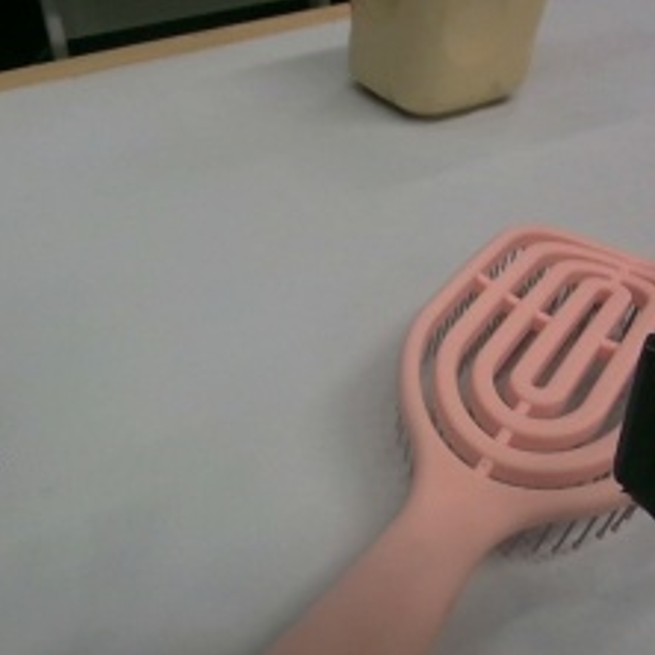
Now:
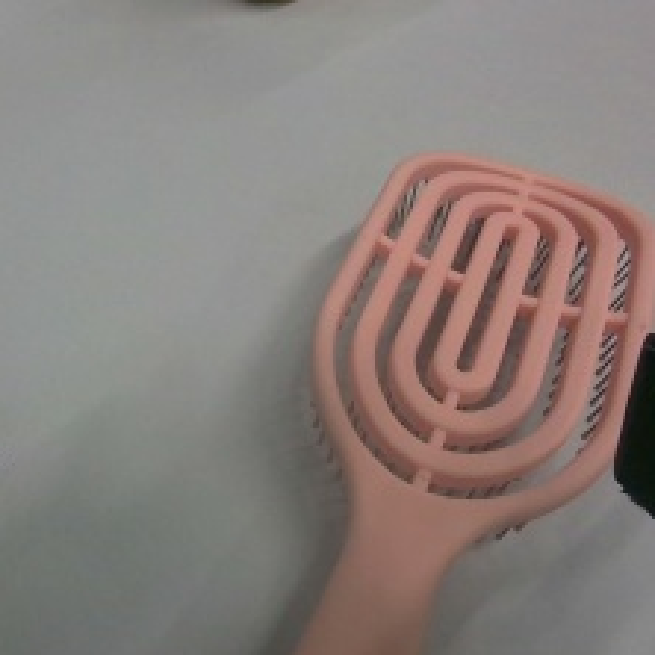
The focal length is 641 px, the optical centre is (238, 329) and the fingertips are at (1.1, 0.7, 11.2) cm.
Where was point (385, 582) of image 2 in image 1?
[426, 542]
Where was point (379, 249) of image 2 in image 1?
[475, 284]
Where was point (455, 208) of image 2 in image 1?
[551, 268]
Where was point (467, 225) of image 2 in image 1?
[561, 282]
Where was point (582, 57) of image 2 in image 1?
out of view
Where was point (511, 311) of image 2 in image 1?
[591, 349]
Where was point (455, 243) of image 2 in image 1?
[547, 293]
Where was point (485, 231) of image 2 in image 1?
[578, 289]
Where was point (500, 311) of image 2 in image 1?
[579, 348]
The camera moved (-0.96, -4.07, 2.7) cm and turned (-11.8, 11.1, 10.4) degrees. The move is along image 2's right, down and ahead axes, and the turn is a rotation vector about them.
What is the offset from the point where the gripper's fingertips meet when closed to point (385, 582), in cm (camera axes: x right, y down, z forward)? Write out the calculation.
Match in image 1: (426, 542)
Lens distortion: small
With the camera's turn undone = (426, 542) rotated by (11.8, -11.1, -10.4) degrees = (313, 375)
Shift in y = 375 - 582 = -207 px
Pixels from centre = 375 - 329 = 46 px
Depth = (focal length * move down - pixels from centre * move ahead) / shift = (641 * (-4.07) - 46 * 2.7) / (-207) = (-2608.87 - 124.2) / (-207) = -2733.07 / (-207) = 13.2 cm
Right of the camera = (x - centre x) * depth / focal length = (385 - 238) * 13.2 / 641 = 3.0 cm
Down from the camera = (y - centre y) * depth / focal length = (582 - 329) * 13.2 / 641 = 5.2 cm
Offset = (right, down, depth) - fingertips = (3.0, 5.2, 13.2) - (1.1, 0.7, 11.2) = (1.9, 4.5, 2.0) cm
Between the fingers? no
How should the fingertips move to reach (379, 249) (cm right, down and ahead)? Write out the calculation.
Match in image 1: (475, 284)
Lens distortion: small
With the camera's turn undone = (475, 284) rotated by (11.8, -11.1, -10.4) degrees = (325, 122)
Shift in y = 122 - 249 = -127 px
Pixels from centre = 122 - 329 = -207 px
Depth = (focal length * move down - pixels from centre * move ahead) / shift = (641 * (-4.07) - (-207) * 2.7) / (-127) = (-2608.87 - (-558.9)) / (-127) = -2049.97 / (-127) = 16.1 cm
Right of the camera = (x - centre x) * depth / focal length = (379 - 238) * 16.1 / 641 = 3.5 cm
Down from the camera = (y - centre y) * depth / focal length = (249 - 329) * 16.1 / 641 = -2.0 cm
Offset = (right, down, depth) - fingertips = (3.5, -2.0, 16.1) - (1.1, 0.7, 11.2) = (2.4, -2.7, 4.9) cm
Between the fingers? no
